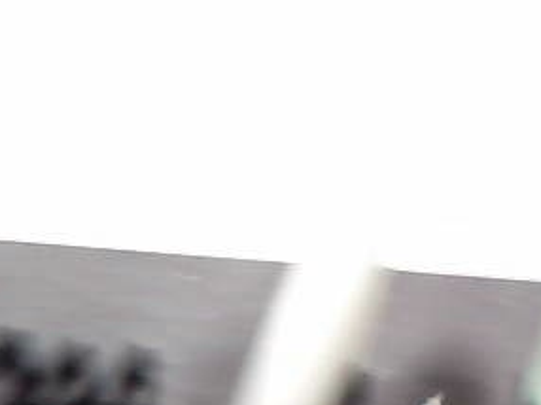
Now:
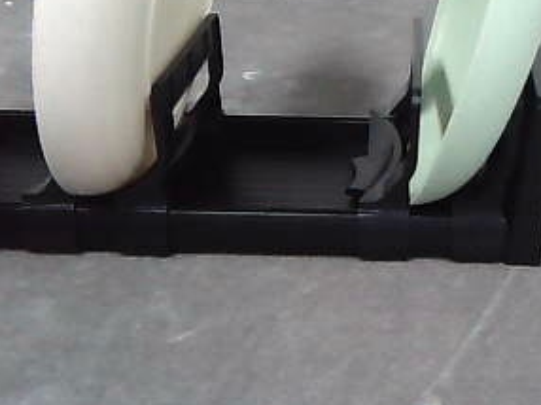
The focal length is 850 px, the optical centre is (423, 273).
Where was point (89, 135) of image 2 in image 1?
out of view
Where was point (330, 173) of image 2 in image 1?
out of view
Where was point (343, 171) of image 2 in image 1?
out of view
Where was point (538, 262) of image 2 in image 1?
out of view
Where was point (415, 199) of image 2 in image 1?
out of view
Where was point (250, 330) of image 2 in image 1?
out of view
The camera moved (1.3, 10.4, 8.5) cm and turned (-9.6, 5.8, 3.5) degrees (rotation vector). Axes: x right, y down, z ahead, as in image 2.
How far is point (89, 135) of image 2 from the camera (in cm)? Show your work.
Match in image 1: out of view, so can't triangulate
Depth ≈ 33.4 cm
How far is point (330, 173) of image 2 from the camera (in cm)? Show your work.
Match in image 1: out of view, so can't triangulate
Depth ≈ 45.4 cm
